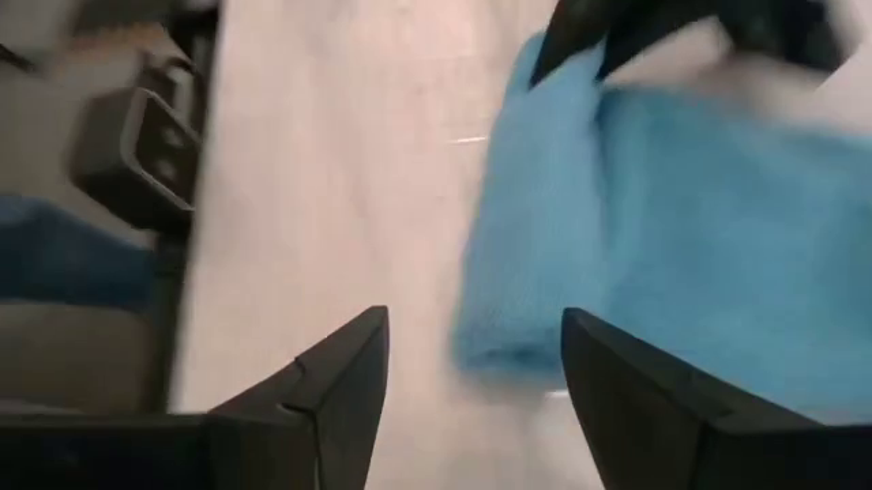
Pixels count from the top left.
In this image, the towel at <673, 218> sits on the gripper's right.
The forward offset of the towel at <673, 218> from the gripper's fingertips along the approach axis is 81 millimeters.
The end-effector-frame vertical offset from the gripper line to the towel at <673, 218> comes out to 2 millimeters up.
